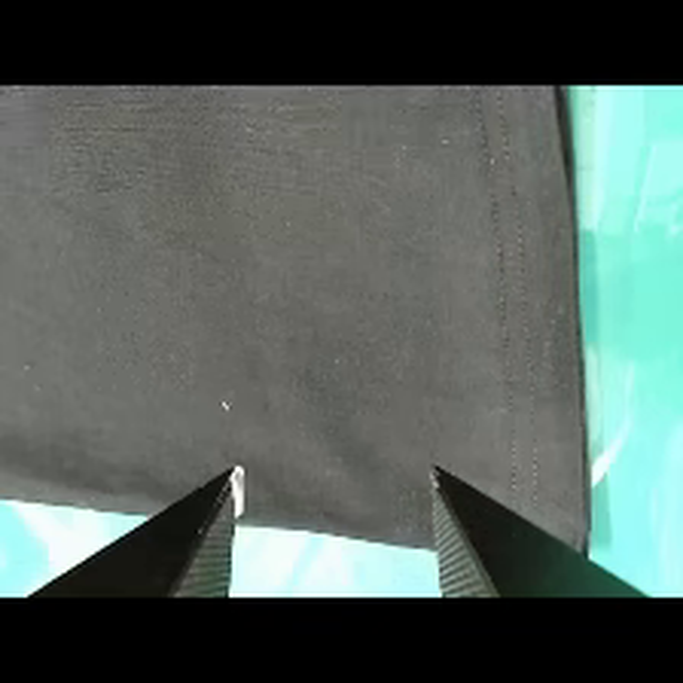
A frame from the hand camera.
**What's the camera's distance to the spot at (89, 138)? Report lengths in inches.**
Looks like 10.3 in.

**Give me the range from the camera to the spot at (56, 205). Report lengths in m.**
The depth is 0.278 m.

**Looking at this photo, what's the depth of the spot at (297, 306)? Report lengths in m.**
I'd say 0.253 m.

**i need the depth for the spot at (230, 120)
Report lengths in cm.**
That's 23.9 cm.

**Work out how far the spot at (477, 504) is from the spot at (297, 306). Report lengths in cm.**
Around 12.6 cm, point to point.

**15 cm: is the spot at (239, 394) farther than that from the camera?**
Yes

